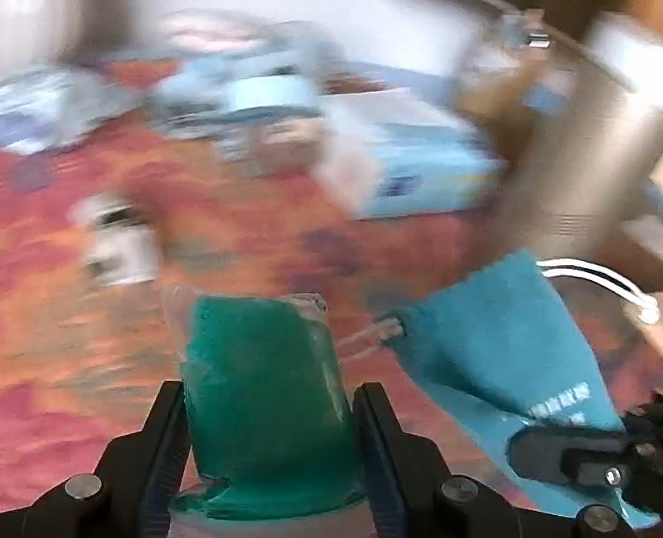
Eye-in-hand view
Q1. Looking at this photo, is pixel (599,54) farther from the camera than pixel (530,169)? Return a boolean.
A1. false

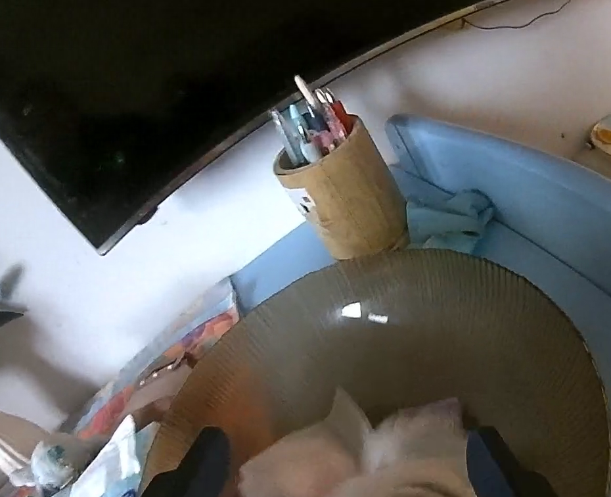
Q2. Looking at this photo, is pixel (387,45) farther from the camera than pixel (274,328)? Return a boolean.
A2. true

